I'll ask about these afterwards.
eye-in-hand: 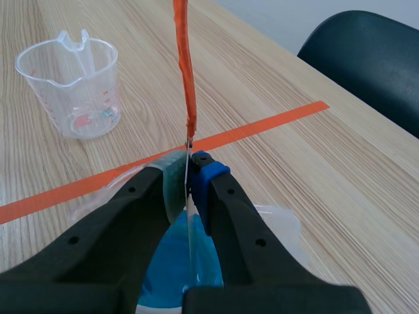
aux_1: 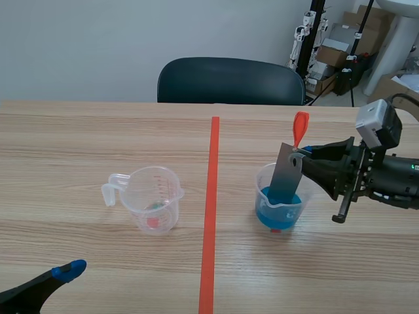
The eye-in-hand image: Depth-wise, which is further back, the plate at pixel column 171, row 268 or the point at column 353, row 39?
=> the point at column 353, row 39
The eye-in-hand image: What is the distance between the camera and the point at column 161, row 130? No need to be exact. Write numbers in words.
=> thirty-two centimetres
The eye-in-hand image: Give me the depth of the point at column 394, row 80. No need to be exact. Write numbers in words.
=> forty-two centimetres
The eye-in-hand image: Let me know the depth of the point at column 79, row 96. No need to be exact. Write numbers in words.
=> twenty-four centimetres
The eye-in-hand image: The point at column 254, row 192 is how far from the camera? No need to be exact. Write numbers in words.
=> twenty-seven centimetres
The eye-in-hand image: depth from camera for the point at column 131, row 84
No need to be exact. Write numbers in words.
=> thirty-eight centimetres
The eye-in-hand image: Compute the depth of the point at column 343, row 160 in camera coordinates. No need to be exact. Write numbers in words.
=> thirty-one centimetres
